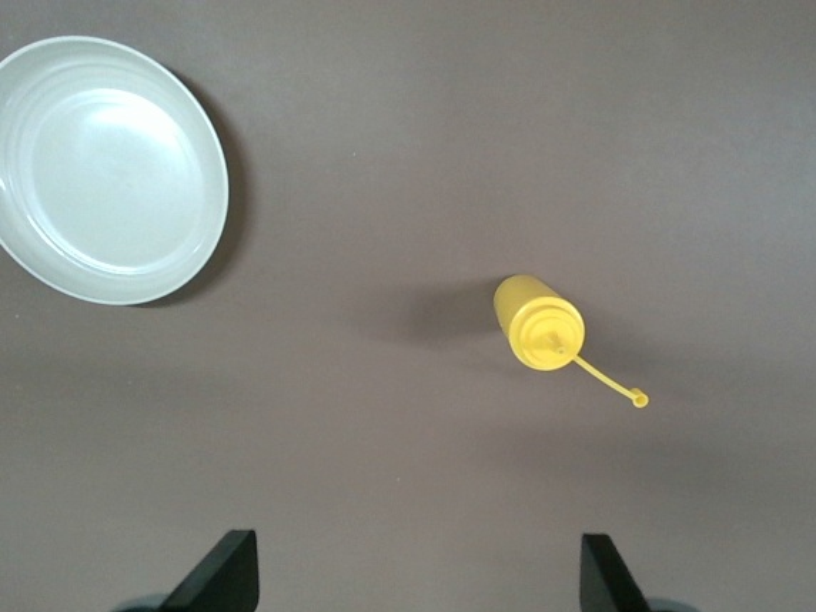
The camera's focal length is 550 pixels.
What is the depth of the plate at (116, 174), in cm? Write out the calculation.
True size ~ 19.6 cm
Opposite edges: (114, 43), (114, 303)
Size in pixels = 303 - 43 = 260 px
Depth = focal length * true size / size in pixels = 550 * 19.6 / 260 = 41.5 cm
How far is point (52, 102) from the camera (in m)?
0.424
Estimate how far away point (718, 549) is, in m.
0.548
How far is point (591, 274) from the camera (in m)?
0.475
